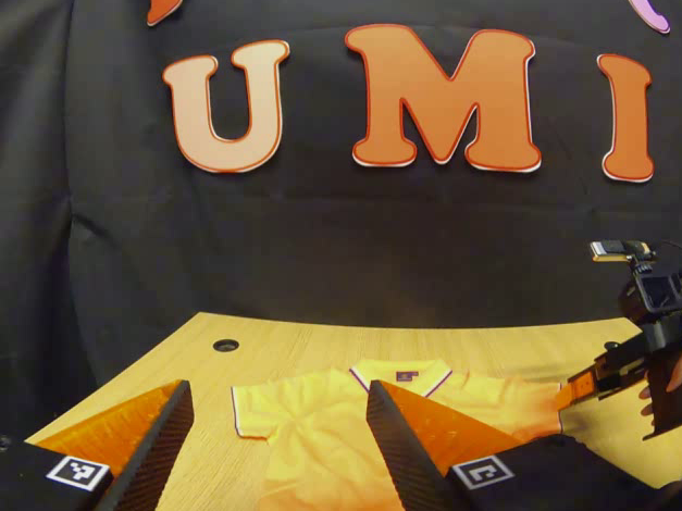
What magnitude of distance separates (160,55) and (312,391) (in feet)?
3.062

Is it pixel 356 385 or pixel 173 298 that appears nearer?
pixel 356 385

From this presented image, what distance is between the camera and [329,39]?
602 millimetres

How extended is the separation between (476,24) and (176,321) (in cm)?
108.4

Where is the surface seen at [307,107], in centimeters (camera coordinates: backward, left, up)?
(-65.7, 6.0, 34.7)

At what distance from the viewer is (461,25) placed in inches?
21.53

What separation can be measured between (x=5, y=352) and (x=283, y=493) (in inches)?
27.09

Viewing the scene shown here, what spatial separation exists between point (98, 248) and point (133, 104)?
1.445ft

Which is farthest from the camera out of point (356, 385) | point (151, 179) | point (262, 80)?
point (151, 179)

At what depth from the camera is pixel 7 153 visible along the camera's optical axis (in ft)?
1.581

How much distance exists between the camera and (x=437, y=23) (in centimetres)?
55.6

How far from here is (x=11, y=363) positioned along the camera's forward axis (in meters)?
0.481

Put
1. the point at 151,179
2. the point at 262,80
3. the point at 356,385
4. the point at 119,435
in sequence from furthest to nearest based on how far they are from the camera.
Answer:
the point at 151,179
the point at 262,80
the point at 356,385
the point at 119,435

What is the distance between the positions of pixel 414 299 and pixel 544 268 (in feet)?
1.034

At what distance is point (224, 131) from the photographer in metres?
0.701

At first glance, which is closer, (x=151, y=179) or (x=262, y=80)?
(x=262, y=80)

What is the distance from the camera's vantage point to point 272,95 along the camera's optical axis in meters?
0.653

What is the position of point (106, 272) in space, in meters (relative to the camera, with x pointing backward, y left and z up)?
(-0.748, 0.599, -0.058)

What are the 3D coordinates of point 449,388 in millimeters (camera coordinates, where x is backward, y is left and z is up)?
(-532, -192, -253)

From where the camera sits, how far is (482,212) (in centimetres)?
67.7

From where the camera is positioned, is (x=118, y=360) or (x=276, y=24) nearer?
(x=276, y=24)

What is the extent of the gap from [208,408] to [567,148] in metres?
0.879

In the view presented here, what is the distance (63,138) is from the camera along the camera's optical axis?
64.7cm
